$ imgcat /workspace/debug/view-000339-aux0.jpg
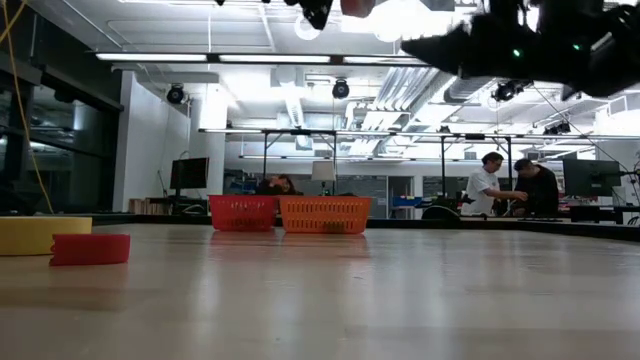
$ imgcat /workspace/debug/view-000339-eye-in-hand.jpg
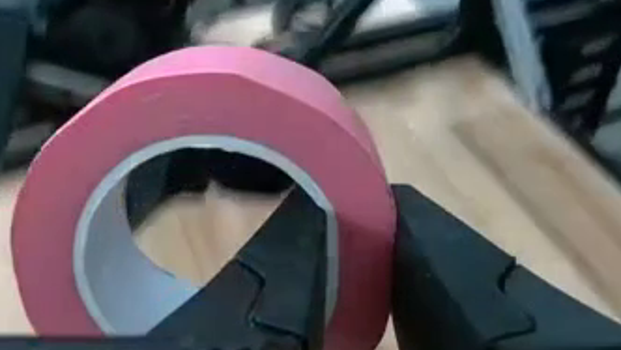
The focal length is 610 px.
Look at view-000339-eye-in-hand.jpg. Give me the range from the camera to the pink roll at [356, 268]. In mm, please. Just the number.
95
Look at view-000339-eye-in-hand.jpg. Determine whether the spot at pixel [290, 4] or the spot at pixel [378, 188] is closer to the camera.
spot at pixel [378, 188]
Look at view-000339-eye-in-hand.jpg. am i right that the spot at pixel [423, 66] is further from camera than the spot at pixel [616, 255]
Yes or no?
yes
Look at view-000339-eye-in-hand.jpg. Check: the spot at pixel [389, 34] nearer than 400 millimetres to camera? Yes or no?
no
